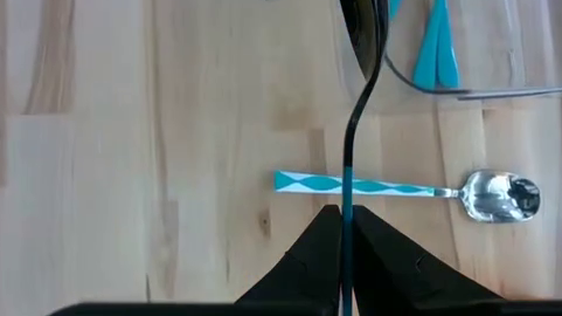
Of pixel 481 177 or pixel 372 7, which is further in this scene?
pixel 481 177

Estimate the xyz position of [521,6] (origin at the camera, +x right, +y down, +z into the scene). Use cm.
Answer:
(20.7, -13.0, 30.6)

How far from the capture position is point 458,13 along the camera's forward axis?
0.992 feet

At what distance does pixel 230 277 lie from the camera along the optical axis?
0.900ft

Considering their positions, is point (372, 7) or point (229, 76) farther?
point (229, 76)

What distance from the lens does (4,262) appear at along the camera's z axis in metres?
0.268

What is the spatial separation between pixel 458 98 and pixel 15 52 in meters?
0.329

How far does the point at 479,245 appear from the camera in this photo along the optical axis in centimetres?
28.6

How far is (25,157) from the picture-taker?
274mm

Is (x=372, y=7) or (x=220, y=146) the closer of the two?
(x=372, y=7)

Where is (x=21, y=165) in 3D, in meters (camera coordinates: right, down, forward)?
(-0.176, 0.005, 0.274)

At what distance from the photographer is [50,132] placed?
0.908 ft

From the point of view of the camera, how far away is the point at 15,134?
10.85 inches

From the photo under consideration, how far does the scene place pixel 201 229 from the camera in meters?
0.276

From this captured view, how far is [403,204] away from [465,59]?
131mm

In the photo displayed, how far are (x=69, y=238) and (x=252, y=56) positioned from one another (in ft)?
0.592

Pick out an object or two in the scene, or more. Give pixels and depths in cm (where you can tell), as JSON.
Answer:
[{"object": "light-blue-handled spoon", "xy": [399, 190], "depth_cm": 27.4}, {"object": "teal handle", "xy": [351, 128]}]

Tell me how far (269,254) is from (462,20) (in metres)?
0.244
